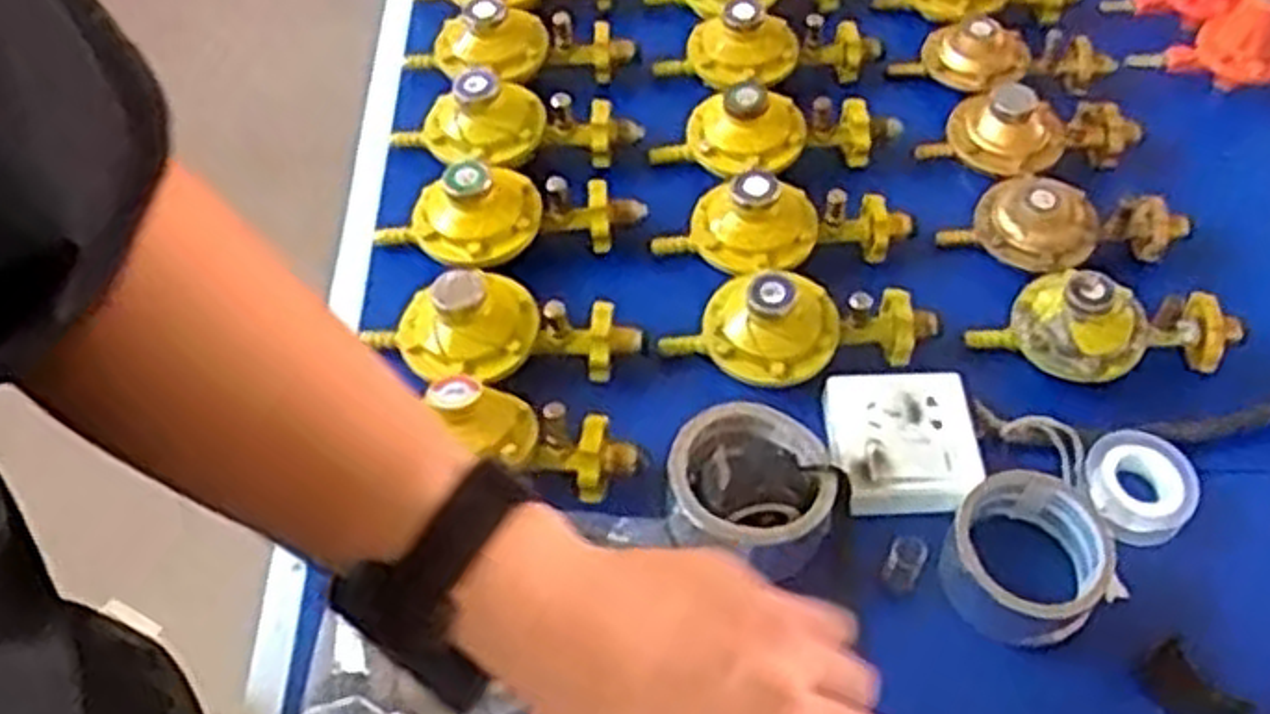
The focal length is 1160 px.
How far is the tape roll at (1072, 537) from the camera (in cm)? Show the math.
Opposite edges: (938, 559), (1116, 558)
True size ~ 10.0 cm
Apparent size = sqrt((1116 - 938)**2 + (559 - 558)**2) = 178 px
Depth = focal length * true size / apparent size = 1160 * 10.0 / 178 = 65.2 cm
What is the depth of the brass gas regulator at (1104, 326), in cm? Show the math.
Opposite edges: (979, 329), (1210, 372)
True size ~ 15.3 cm
Apparent size = sqrt((1210 - 979)**2 + (372 - 329)**2) = 235 px
Depth = focal length * true size / apparent size = 1160 * 15.3 / 235 = 75.5 cm
